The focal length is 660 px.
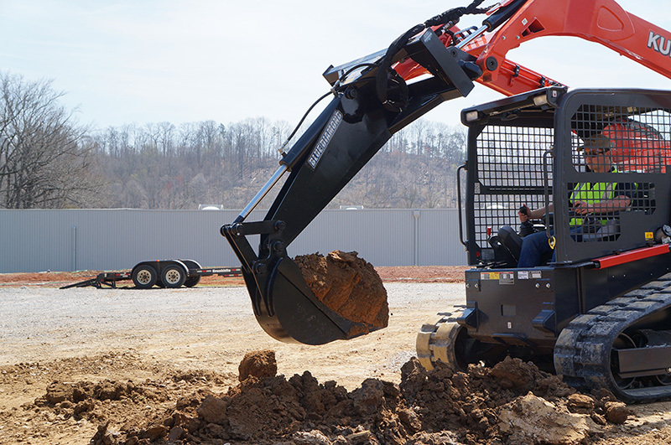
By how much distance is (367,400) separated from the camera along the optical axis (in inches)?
183

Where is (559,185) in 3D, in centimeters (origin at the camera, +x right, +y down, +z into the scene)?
(185, -30, 543)

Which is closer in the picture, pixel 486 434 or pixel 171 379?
pixel 486 434

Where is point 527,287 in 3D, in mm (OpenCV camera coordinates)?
(1643, 558, 5613)

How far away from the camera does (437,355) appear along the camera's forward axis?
653 centimetres

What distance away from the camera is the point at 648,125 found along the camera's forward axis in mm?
5988

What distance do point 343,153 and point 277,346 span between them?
4739 mm

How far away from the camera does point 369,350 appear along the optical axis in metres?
8.88

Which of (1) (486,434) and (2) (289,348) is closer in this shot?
(1) (486,434)

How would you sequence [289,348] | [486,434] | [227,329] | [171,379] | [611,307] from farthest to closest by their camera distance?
[227,329] > [289,348] > [171,379] > [611,307] > [486,434]

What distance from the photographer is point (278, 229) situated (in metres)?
4.99

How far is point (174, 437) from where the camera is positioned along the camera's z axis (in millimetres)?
4254

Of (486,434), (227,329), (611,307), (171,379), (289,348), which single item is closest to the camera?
(486,434)

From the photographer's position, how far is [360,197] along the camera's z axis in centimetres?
7375

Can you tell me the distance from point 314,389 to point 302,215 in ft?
4.35

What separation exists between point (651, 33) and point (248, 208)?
470cm

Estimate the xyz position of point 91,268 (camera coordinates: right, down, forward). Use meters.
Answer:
(-11.79, 2.22, 31.72)

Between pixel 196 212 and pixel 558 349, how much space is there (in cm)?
2801

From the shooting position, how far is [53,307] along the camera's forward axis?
15203 mm

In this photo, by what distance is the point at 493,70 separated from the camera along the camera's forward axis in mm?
5645

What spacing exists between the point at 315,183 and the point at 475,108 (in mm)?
2243

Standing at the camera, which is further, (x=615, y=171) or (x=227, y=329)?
(x=227, y=329)

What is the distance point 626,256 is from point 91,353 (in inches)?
273
